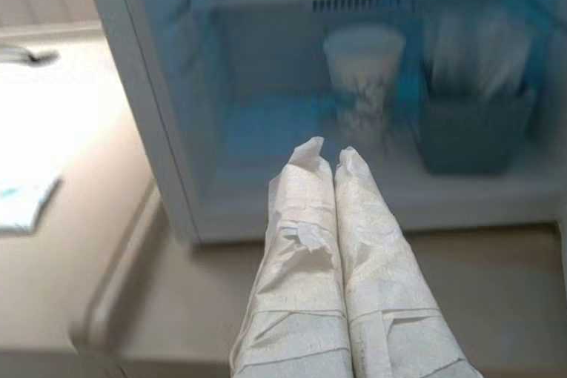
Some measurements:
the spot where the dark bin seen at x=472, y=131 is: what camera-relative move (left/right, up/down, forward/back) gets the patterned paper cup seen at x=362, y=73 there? 84 mm to the right, then 59 mm down, then 44 mm back
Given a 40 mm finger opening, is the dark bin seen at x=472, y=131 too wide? yes
